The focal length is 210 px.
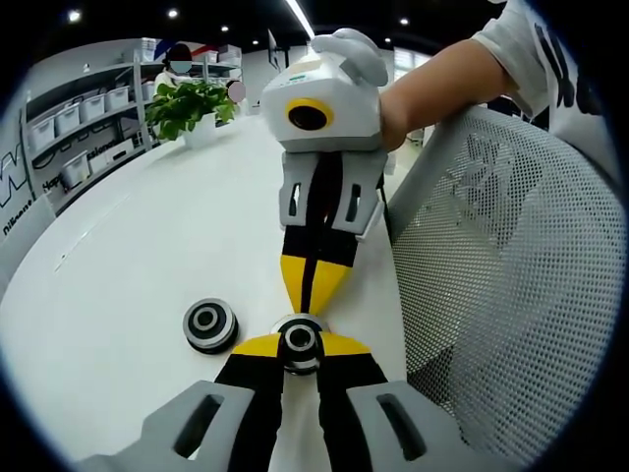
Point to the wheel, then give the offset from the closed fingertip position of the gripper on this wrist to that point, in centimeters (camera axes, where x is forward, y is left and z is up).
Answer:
[300,337], offset (0.9, 1.0, -0.5)

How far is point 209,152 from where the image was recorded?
566 millimetres

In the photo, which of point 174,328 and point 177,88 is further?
point 177,88

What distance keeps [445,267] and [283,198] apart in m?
0.16

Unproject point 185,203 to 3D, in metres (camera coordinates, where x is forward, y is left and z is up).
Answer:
(0.307, 0.213, 0.062)

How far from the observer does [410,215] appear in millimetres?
240

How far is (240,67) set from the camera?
10.231 feet

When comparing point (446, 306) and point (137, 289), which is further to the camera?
point (137, 289)

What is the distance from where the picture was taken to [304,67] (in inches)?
3.63

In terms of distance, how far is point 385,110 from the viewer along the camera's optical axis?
157 millimetres

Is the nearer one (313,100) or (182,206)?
(313,100)

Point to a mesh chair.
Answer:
(491, 247)

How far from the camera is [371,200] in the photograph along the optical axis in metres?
0.13

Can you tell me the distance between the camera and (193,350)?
126 millimetres

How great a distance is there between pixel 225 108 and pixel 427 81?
69.1 centimetres

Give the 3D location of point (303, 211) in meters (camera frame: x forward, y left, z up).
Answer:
(0.151, 0.005, 0.020)

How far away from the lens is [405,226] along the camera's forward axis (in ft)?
0.80

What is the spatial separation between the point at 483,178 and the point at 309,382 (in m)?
0.22

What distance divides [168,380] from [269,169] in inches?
15.20
